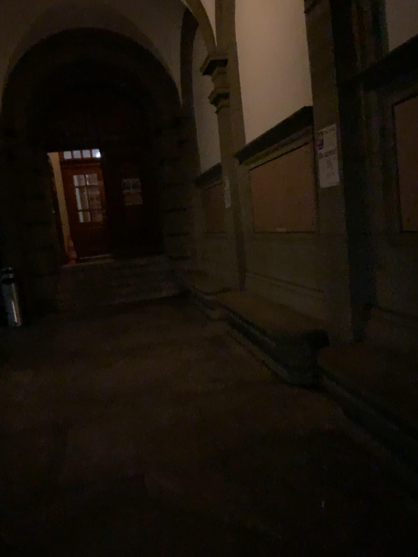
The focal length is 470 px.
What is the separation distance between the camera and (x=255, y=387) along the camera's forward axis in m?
3.94

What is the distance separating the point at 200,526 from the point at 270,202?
339cm

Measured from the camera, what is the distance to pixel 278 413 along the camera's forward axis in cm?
337

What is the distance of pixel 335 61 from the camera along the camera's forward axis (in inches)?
124

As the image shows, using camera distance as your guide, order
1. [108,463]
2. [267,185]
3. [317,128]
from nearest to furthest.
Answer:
[108,463] → [317,128] → [267,185]

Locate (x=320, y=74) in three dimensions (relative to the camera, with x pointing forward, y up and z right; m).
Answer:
(3.28, 1.40, 0.79)

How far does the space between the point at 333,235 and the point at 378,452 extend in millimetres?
1640

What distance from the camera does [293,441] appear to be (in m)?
2.93

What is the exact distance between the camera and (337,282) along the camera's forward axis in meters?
3.65

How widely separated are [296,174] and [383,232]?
5.03ft

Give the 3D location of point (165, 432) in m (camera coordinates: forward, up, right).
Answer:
(3.25, -1.12, -0.30)

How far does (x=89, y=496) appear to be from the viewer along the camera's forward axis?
2584 millimetres

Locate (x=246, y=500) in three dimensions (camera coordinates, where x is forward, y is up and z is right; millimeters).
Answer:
(2379, -1166, 194)

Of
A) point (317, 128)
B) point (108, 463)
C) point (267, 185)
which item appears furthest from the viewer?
point (267, 185)

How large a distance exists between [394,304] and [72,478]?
7.43ft

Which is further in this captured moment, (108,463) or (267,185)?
(267,185)

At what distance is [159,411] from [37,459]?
0.94 m

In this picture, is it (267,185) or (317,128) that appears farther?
(267,185)

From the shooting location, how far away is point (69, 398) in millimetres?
4184

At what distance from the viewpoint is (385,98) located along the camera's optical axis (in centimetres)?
282

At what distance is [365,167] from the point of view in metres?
3.10

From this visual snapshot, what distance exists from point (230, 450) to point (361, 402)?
866 millimetres
